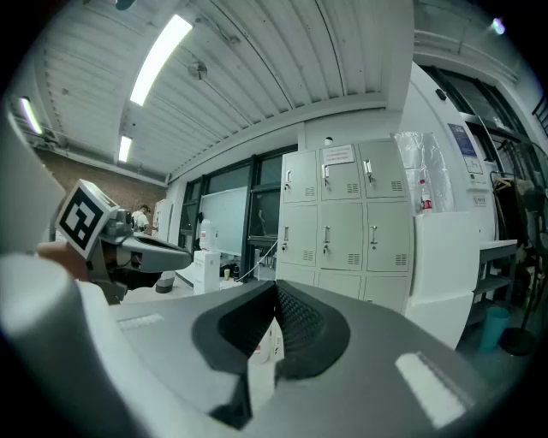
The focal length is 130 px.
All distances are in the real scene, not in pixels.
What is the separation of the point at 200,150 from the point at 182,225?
7.257 ft

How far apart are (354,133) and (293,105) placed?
0.915m

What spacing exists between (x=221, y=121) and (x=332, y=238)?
7.574 feet

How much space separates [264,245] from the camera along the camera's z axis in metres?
1.833

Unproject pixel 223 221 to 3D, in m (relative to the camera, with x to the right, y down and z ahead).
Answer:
(-1.063, 0.076, 2.481)

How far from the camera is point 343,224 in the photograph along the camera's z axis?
752 millimetres

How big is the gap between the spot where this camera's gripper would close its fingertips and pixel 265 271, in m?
2.083

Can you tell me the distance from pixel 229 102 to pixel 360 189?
1.958m

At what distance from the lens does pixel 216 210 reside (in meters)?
2.648

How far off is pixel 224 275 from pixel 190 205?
2392mm

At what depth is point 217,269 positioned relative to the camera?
69.08 inches

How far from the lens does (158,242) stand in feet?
0.560

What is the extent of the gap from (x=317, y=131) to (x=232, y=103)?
1.233 meters

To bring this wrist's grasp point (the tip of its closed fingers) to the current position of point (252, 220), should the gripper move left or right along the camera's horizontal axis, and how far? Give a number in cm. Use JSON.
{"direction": "left", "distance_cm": 38.0}

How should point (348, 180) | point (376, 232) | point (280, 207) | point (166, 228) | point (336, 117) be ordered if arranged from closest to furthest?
1. point (376, 232)
2. point (348, 180)
3. point (280, 207)
4. point (336, 117)
5. point (166, 228)

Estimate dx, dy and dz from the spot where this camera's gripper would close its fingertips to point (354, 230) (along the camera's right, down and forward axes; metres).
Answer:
(0.483, 0.028, 0.610)

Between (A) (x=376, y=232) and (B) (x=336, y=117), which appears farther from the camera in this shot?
(B) (x=336, y=117)

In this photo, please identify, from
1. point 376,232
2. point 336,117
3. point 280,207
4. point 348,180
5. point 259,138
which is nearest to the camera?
point 376,232

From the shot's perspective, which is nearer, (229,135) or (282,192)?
(282,192)

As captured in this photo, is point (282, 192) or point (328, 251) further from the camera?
point (282, 192)

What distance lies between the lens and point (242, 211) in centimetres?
224.6

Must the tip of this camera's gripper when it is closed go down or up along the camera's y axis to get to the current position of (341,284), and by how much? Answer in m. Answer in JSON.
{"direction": "down", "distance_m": 0.363}

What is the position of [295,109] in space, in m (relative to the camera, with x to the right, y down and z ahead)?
(0.278, -1.510, 1.493)

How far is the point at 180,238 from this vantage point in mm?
3272

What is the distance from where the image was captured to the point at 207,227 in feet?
5.732

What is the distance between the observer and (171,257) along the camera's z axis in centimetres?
15.0

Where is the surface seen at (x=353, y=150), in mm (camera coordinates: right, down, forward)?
(548, -479, 777)
